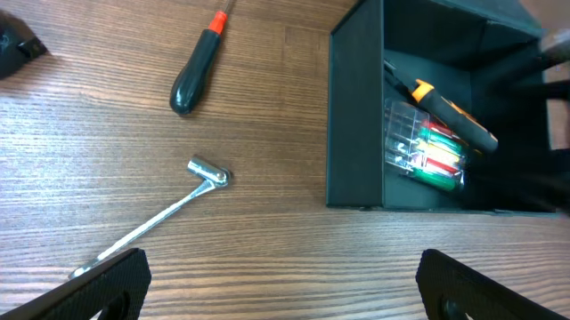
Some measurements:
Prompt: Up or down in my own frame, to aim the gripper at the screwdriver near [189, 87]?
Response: up

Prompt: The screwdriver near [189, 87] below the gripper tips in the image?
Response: no

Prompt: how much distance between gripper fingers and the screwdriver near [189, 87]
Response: 0.176m

